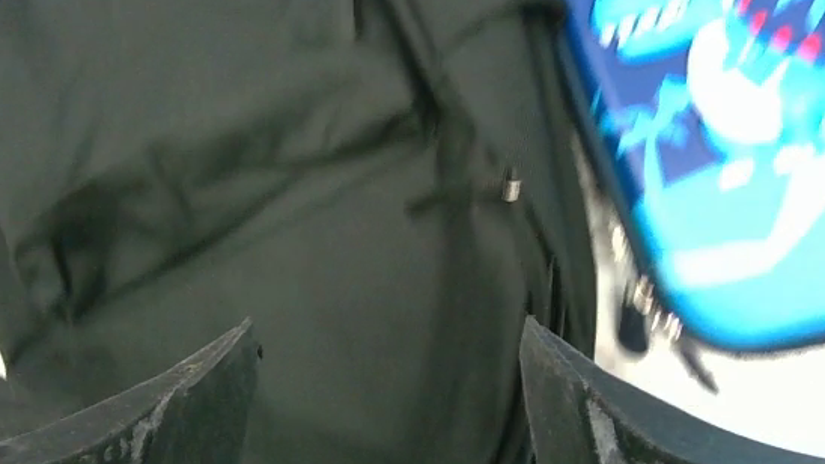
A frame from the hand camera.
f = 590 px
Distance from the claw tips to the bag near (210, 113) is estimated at 18 centimeters.
